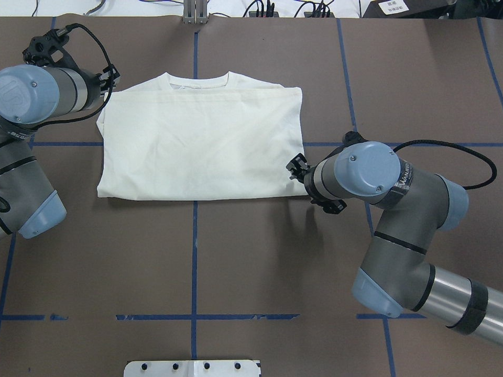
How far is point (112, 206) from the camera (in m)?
0.844
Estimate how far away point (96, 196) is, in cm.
85.0
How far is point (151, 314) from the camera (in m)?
0.760
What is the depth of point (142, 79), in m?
0.972
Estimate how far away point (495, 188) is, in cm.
86.7
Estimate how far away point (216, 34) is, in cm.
102.5
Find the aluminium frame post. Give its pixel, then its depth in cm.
(195, 11), 99.3 cm
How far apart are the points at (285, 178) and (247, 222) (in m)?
0.141
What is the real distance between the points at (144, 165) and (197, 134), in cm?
15.4
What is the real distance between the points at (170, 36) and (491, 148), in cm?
87.6
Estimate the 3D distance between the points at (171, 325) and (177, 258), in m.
0.136
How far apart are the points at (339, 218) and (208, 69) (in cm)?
51.1
